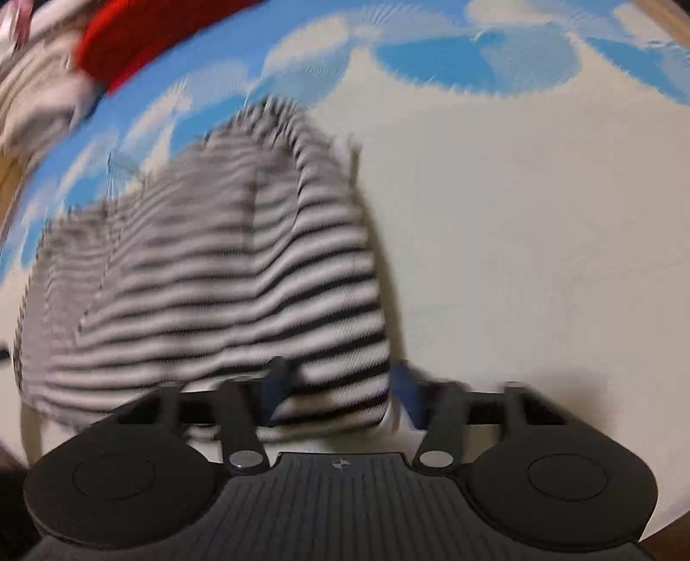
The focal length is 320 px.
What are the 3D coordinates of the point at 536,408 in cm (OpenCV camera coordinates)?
(5.4, 3.3, 7.4)

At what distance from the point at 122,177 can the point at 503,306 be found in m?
0.514

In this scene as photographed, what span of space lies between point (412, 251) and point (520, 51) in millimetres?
290

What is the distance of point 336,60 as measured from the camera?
31.9 centimetres

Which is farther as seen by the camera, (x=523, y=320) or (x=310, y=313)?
(x=523, y=320)

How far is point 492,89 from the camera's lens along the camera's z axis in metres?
0.239

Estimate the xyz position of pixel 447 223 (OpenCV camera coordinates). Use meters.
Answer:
(0.072, -0.046, 0.210)

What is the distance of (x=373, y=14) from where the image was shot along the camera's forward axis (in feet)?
1.143

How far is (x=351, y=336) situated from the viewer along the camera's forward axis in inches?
5.66

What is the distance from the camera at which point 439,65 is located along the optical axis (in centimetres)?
26.8

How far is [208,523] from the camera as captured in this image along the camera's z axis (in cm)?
3.8

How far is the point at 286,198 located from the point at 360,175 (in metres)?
0.082

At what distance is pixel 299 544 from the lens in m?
0.037

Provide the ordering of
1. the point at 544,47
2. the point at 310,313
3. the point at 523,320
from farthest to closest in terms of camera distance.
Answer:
1. the point at 544,47
2. the point at 523,320
3. the point at 310,313

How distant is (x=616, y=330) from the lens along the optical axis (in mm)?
151

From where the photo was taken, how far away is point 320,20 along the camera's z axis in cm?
38.3

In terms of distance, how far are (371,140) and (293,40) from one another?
0.295 metres

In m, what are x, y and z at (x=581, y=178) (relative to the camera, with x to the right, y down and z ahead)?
(0.183, -0.086, 0.188)

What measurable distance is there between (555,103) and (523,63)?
74mm

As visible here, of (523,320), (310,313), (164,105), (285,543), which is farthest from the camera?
(164,105)

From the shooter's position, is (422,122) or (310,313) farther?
(422,122)

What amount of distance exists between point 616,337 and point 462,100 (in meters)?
0.233

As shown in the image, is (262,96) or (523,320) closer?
(523,320)
